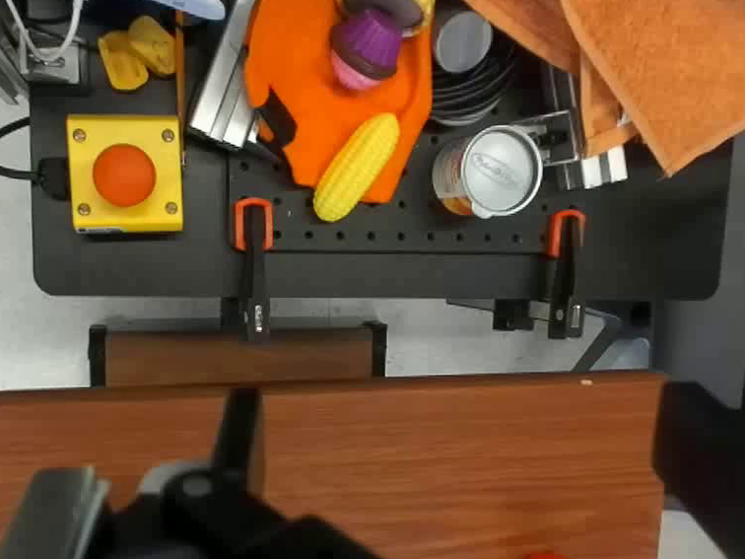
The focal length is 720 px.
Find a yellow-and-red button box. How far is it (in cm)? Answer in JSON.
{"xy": [127, 175], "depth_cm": 48.6}
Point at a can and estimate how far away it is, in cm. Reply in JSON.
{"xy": [492, 169], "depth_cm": 53.9}
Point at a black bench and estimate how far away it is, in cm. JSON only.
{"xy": [390, 270], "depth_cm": 59.8}
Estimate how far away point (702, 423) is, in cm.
14.4
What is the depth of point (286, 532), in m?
0.096
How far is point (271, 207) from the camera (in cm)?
55.1
